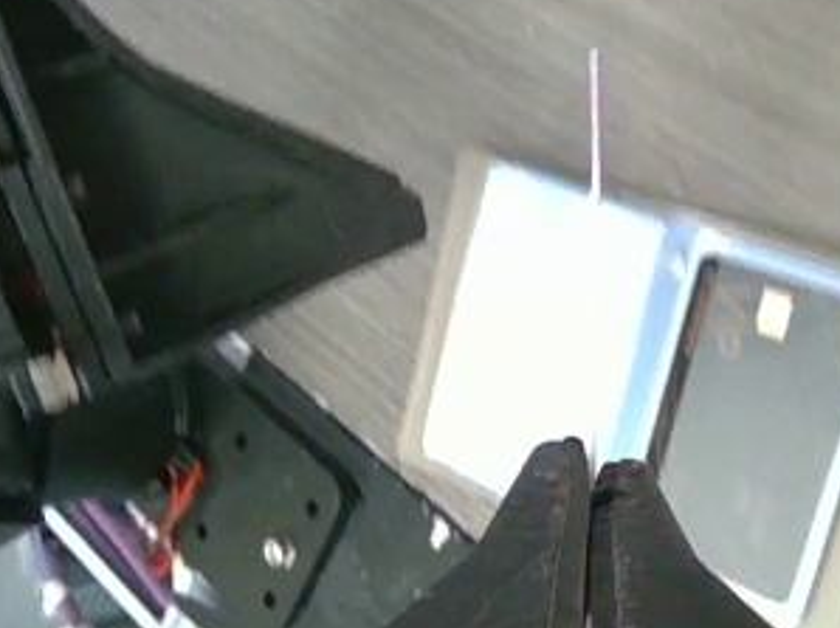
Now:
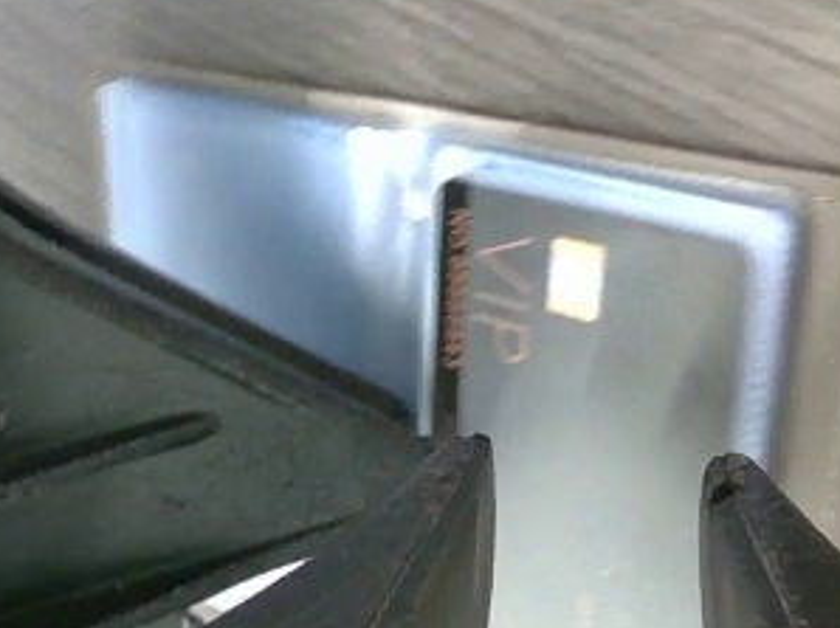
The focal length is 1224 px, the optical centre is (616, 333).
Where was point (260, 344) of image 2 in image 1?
moved
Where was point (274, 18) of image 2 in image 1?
[594, 147]
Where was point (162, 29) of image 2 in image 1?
[512, 140]
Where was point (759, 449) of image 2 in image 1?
out of view
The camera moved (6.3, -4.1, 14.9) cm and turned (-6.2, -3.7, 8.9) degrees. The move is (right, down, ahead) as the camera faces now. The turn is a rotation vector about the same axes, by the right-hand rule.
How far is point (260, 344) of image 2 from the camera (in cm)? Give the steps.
Match in image 1: it moved, so can't triangulate
Depth by eye ≈ 17.5 cm
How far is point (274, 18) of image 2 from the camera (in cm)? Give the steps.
Match in image 1: (594, 147)
Lens distortion: small
Corrected for the turn = (594, 147) rotated by (6.2, 3.7, -8.9) degrees = (634, 9)
Disparity in x = 634 - 274 = 360 px
Pixels from centre = 634 - 616 = 18 px
Depth = (focal length · move right - pixels from centre · move ahead) / disparity = (1224 · 6.3 - 18 · 14.9) / 360 = (7711.2 - 268.2) / 360 = 7443 / 360 = 20.7 cm
